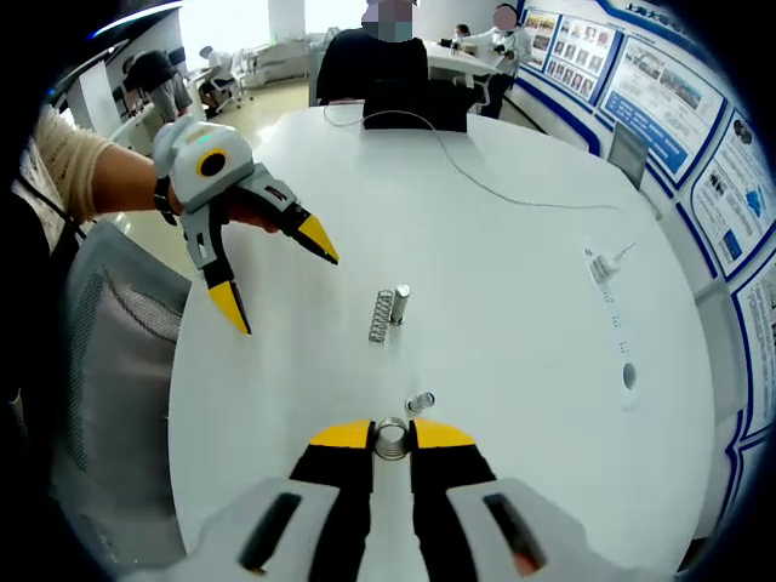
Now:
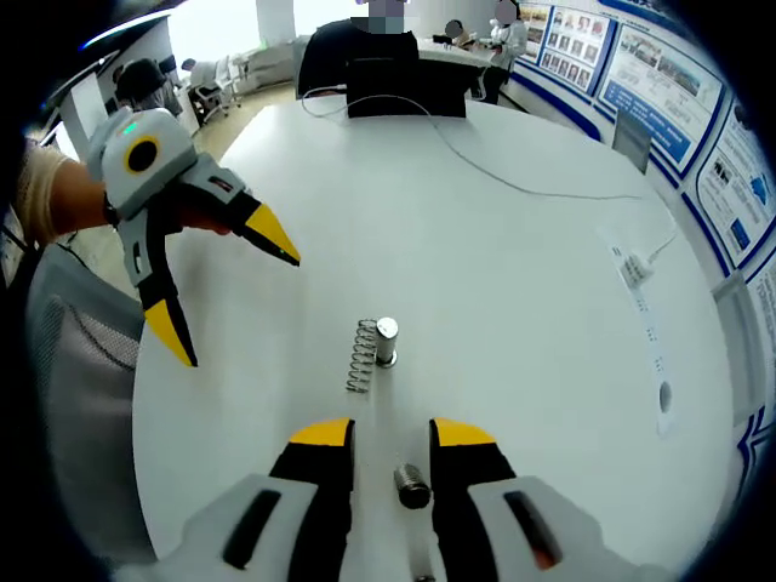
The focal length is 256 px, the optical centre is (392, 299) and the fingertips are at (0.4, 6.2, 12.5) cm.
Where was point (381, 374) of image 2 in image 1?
[393, 329]
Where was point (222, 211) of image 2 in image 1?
[276, 216]
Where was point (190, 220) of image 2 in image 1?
[240, 216]
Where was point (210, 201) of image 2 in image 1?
[265, 206]
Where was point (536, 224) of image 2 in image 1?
[519, 230]
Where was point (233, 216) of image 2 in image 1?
[286, 221]
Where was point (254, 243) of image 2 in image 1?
[301, 243]
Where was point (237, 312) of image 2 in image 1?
[281, 291]
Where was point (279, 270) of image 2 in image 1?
[316, 263]
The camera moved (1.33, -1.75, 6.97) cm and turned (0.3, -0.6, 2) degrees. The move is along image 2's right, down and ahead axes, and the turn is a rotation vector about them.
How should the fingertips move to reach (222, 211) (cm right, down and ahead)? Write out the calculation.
Same point in image 1: (276, 216)
Lens distortion: too large to triangulate
Depth ≈ 14.1 cm
Right of the camera ≈ -11.8 cm
Down from the camera ≈ -6.1 cm
From the fingertips = (right, down, depth) - fingertips = (-11.8, -6.1, 14.1) - (0.4, 6.2, 12.5) = (-12.2, -12.3, 1.6) cm
Between the fingers? no
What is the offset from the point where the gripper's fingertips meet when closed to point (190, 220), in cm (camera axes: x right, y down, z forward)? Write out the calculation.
Same point in image 1: (240, 216)
Lens distortion: too large to triangulate
Depth ≈ 16.5 cm
Right of the camera ≈ -17.8 cm
Down from the camera ≈ -7.0 cm
From the fingertips = (right, down, depth) - fingertips = (-17.8, -7.0, 16.5) - (0.4, 6.2, 12.5) = (-18.2, -13.2, 4.0) cm
Between the fingers? no
